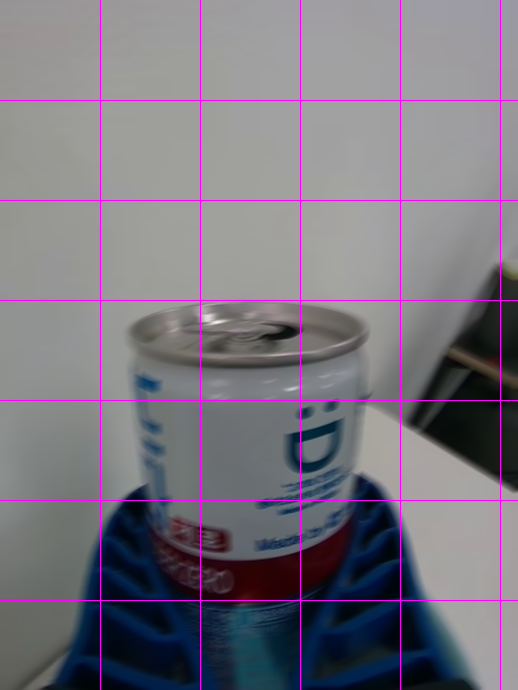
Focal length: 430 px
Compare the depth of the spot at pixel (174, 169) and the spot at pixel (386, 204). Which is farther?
That's the spot at pixel (386, 204).
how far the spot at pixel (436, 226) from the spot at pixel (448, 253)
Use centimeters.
They're about 14.4 cm apart.
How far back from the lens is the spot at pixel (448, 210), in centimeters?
Close to 59.8 cm.
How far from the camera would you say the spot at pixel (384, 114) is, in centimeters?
About 34.0 cm from the camera.
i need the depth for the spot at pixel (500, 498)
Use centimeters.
Depth: 59.8 cm.
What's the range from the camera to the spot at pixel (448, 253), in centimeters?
Roughly 71.2 cm from the viewpoint.
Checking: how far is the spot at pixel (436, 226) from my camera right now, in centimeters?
It's 58.7 cm away.
